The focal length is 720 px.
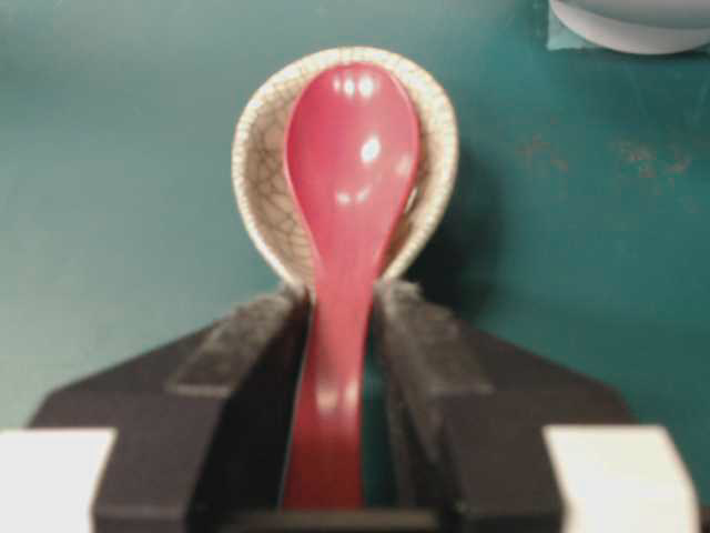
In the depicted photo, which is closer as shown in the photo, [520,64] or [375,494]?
[375,494]

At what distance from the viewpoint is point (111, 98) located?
0.788 ft

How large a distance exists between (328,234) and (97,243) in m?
0.070

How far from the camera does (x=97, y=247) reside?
0.204m

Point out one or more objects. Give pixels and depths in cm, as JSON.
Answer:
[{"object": "spoon", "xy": [348, 167], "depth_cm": 19.2}]

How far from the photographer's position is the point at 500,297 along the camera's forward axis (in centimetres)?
18.3

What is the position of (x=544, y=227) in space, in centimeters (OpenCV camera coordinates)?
(5.2, -1.3, 19.4)

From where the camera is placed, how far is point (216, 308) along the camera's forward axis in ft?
0.619

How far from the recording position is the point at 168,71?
0.804 feet

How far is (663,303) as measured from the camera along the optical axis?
0.178m

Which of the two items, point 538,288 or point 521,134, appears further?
point 521,134

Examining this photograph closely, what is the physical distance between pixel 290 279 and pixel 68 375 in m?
0.061

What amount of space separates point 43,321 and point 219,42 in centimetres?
11.7

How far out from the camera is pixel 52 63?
25.4 cm

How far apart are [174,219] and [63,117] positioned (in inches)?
2.51

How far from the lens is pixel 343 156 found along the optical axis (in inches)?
7.62

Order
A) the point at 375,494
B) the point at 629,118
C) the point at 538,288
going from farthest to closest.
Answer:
the point at 629,118, the point at 538,288, the point at 375,494

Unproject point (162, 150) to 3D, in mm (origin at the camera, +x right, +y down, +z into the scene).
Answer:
(-58, -39, 224)
